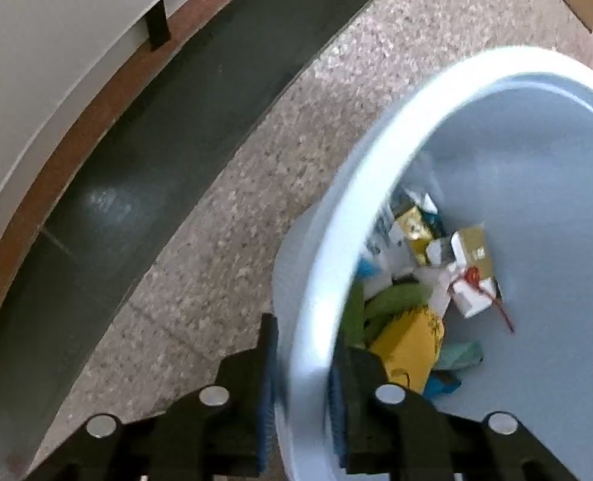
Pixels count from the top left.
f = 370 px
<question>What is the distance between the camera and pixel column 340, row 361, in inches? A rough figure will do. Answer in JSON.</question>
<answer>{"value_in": 4}</answer>
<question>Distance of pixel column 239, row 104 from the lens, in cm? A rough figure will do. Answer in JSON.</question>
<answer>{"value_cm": 33}</answer>
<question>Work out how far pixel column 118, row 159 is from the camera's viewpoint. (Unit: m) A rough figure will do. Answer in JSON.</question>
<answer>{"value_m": 0.31}</answer>
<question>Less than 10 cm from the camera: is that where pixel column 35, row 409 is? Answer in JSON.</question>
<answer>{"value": false}</answer>
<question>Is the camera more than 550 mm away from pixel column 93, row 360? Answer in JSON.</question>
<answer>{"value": false}</answer>
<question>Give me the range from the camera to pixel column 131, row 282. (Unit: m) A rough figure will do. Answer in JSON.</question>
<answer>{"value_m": 0.31}</answer>
